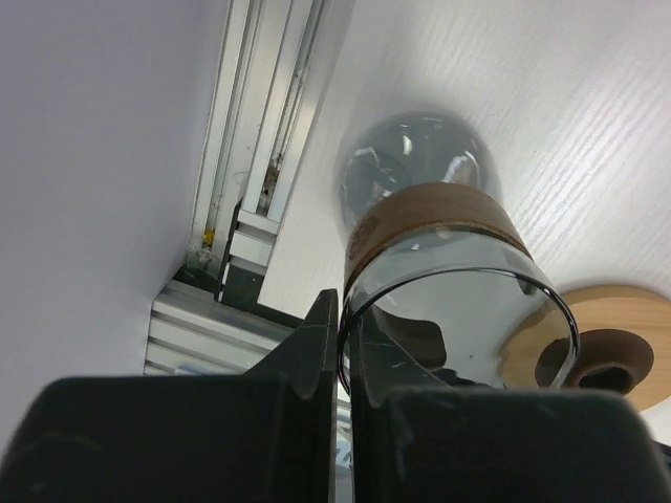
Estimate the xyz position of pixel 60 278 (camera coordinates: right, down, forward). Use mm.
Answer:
(-123, 11, 177)

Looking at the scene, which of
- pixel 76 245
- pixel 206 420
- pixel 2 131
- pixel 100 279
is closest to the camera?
pixel 206 420

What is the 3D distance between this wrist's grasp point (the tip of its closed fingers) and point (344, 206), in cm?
10.8

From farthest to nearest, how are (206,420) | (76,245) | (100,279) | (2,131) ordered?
(100,279) > (76,245) > (2,131) > (206,420)

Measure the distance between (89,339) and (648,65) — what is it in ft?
1.039

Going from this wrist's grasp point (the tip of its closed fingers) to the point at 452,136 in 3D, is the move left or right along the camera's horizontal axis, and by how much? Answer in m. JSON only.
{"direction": "right", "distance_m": 0.058}

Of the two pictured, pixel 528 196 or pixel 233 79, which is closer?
pixel 528 196

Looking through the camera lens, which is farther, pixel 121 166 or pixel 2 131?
pixel 121 166

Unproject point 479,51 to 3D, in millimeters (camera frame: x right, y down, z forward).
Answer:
(66, -95, 193)

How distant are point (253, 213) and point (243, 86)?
82 mm

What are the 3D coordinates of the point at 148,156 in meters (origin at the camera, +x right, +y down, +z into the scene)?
(-0.101, -0.050, 0.213)

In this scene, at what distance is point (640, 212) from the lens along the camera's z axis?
0.225 m

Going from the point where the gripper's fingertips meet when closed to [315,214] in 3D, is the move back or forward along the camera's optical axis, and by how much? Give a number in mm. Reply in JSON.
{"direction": "forward", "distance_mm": 103}

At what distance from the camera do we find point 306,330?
0.106 metres

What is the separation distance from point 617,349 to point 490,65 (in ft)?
0.649

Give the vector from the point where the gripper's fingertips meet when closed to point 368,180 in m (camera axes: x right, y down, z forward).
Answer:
(0.015, -0.060, 0.086)

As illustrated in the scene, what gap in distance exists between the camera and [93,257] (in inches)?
7.83

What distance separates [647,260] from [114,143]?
29.2 centimetres

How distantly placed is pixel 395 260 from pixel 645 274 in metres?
0.210

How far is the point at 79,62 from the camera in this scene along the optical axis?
13.8 cm

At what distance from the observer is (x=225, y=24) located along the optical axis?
0.236 metres

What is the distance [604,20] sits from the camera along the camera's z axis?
7.10 inches

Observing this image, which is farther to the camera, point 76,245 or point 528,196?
point 528,196

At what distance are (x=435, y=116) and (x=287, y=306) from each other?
0.163m

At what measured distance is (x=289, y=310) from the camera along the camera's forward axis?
297 mm

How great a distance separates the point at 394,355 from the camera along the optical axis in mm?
89

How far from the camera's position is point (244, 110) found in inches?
10.16
